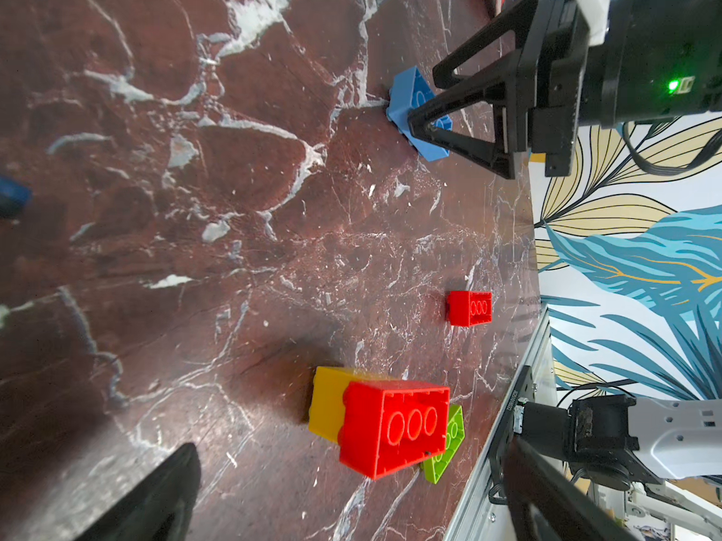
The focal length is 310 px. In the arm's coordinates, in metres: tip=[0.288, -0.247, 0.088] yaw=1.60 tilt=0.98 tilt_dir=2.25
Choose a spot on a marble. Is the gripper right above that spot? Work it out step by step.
Marble: at (239, 240)
Going straight down, the gripper lands at: (231, 403)
Gap right in the image: about 0.002 m
Gap up in the image: about 0.070 m
Image right, in the arm's axes = (cos(yaw), sin(yaw)) = (cos(1.60), sin(1.60)) = (-0.029, 1.000)
Image up, in the arm's axes = (-sin(yaw), cos(yaw)) = (-1.000, -0.029)
Move = gap right * image right + gap up * image up = 0.002 * (-0.029, 1.000) + 0.070 * (-1.000, -0.029) = (-0.070, 0.000) m
Target = tip + move = (0.288, -0.247) + (-0.070, 0.000) = (0.218, -0.247) m
Distance to move = sqrt((-0.070)^2 + 0.000^2) = 0.070 m
Lined up (within 0.02 m)? 0.070 >= 0.02, so no
